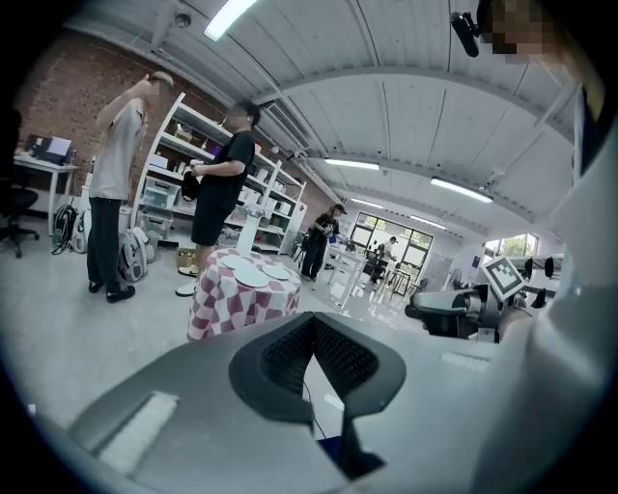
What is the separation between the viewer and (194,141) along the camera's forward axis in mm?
1436

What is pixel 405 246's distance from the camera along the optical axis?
4852mm

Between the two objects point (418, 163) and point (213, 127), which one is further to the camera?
point (418, 163)

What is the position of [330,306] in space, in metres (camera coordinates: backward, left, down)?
(-2.027, -0.295, 0.902)

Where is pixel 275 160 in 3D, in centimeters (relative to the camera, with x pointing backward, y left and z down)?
(-271.9, 71.5, -173.2)

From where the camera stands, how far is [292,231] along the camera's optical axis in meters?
3.809

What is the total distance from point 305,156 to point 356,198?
255.4cm

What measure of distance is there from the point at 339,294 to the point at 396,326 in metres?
1.126

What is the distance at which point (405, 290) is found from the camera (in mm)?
4148

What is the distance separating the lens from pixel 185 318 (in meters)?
0.843

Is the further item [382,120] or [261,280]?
[382,120]

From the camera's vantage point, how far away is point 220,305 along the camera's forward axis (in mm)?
503

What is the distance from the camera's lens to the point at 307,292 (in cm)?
221.2

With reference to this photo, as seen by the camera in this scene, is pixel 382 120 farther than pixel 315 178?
No

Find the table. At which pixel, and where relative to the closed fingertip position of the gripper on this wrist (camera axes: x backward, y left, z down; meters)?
(241, 300), offset (-0.409, 0.275, 0.165)

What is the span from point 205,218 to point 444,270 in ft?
22.263

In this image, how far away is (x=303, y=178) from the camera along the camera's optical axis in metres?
4.213

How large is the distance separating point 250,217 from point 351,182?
180.34 inches
